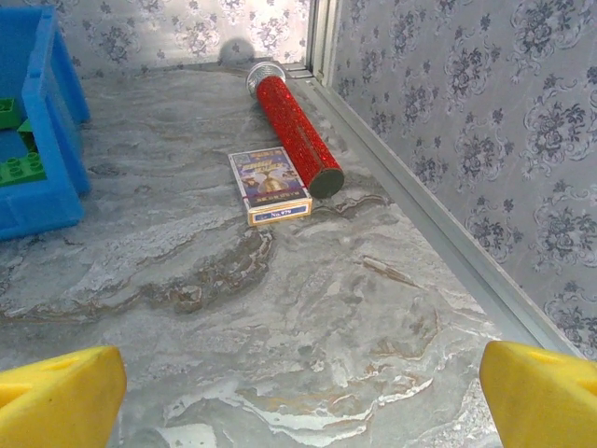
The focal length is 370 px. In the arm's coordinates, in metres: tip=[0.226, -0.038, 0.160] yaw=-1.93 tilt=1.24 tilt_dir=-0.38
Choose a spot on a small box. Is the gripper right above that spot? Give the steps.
Small box: at (269, 185)
Where the gripper would land: below the picture
Gap right in the picture: about -0.022 m
Gap up in the picture: about 0.229 m
Picture right, in the arm's axes = (cos(yaw), sin(yaw)) = (cos(-1.93), sin(-1.93)) = (-0.352, -0.936)
Picture up, in the arm's axes = (-sin(yaw), cos(yaw)) = (0.936, -0.352)
Move = gap right * picture right + gap up * picture up = -0.022 * (-0.352, -0.936) + 0.229 * (0.936, -0.352) = (0.222, -0.060) m
Target = tip + move = (0.226, -0.038) + (0.222, -0.060) = (0.448, -0.098) m
Length of the move = sqrt(0.222^2 + (-0.060)^2) = 0.230 m
Lined up (within 0.02 m)? 0.230 >= 0.02, so no
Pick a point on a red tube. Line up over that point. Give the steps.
Red tube: at (284, 126)
Where the gripper would land: below the picture
Gap right in the picture: about -0.009 m
Gap up in the picture: about 0.311 m
Picture right, in the arm's axes = (cos(yaw), sin(yaw)) = (cos(-1.93), sin(-1.93)) = (-0.352, -0.936)
Picture up, in the arm's axes = (-sin(yaw), cos(yaw)) = (0.936, -0.352)
Move = gap right * picture right + gap up * picture up = -0.009 * (-0.352, -0.936) + 0.311 * (0.936, -0.352) = (0.294, -0.101) m
Target = tip + move = (0.226, -0.038) + (0.294, -0.101) = (0.520, -0.139) m
Length of the move = sqrt(0.294^2 + (-0.101)^2) = 0.311 m
Lined up before moving (within 0.02 m)? 0.311 >= 0.02, so no
